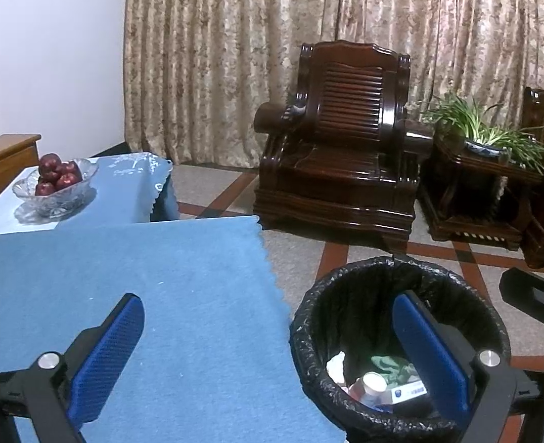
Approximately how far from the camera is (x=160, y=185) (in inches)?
43.04

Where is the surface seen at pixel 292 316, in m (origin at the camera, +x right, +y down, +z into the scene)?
(0.032, 0.150, 0.473)

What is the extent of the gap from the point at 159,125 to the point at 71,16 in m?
1.202

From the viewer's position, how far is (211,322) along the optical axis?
1.464 feet

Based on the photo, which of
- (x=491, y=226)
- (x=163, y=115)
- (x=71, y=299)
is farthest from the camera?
(x=163, y=115)

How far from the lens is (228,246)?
61.1 cm

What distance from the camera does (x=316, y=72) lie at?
1.756 metres

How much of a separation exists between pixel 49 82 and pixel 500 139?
280.5 cm

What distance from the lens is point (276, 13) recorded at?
1.773 meters

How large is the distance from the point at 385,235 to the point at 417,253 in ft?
0.717

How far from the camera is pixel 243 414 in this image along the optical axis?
0.317m

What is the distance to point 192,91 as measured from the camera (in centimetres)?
220.1

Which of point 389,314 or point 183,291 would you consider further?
point 389,314

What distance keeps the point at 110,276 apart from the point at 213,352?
25.5cm

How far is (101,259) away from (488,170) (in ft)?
5.566

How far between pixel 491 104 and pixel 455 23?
589mm

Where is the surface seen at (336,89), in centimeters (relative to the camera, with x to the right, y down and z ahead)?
(40.5, -80.7, 176.1)

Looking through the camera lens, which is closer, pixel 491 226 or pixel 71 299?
pixel 71 299

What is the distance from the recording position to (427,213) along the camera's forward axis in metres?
1.718

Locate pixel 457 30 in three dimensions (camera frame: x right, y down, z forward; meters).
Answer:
(1.212, -1.209, 1.444)

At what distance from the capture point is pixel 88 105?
1.965 meters

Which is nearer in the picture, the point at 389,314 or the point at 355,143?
the point at 389,314

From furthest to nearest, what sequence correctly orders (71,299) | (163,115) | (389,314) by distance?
(163,115) > (389,314) > (71,299)
